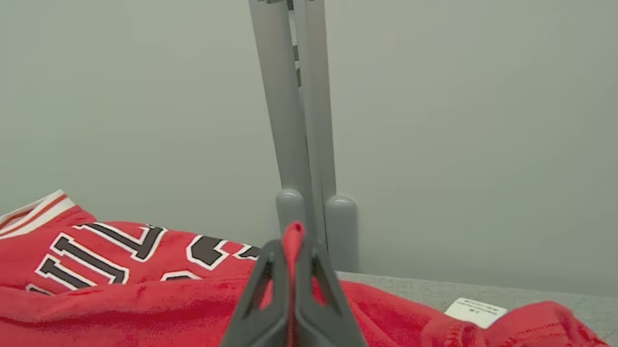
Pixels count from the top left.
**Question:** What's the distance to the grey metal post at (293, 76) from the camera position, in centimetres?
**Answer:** The grey metal post at (293, 76) sits about 47.8 centimetres away.

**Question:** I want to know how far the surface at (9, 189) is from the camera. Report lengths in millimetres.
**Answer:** I'd say 666 millimetres.

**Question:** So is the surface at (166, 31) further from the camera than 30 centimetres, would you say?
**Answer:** yes

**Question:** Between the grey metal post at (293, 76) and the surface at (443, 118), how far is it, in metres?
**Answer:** Just about 0.160 metres.

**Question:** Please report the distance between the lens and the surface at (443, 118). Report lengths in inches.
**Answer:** That's 18.3 inches.

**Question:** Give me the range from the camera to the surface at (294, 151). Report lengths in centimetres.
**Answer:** The camera is 52.8 centimetres from the surface at (294, 151).

